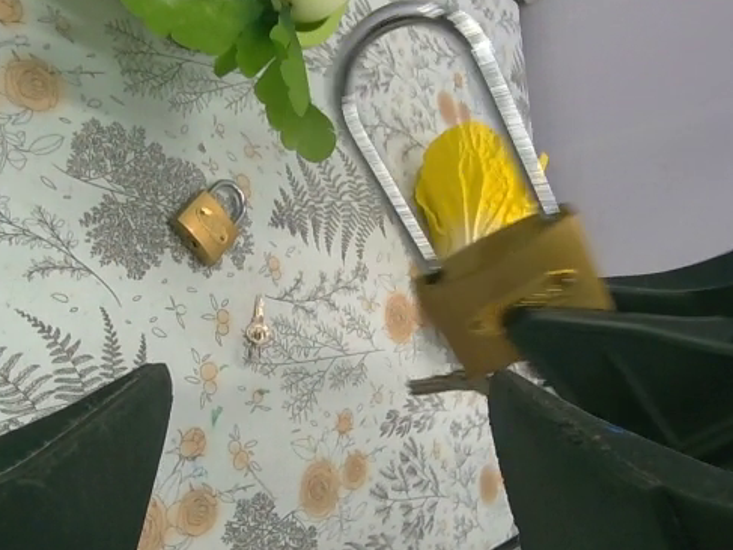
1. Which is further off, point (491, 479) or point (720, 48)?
point (720, 48)
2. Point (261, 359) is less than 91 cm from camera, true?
yes
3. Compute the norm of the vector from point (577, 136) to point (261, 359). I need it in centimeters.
64.5
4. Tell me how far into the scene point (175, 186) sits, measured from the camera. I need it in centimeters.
35.8
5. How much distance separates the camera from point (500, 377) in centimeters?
14.2
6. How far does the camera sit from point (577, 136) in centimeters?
85.8
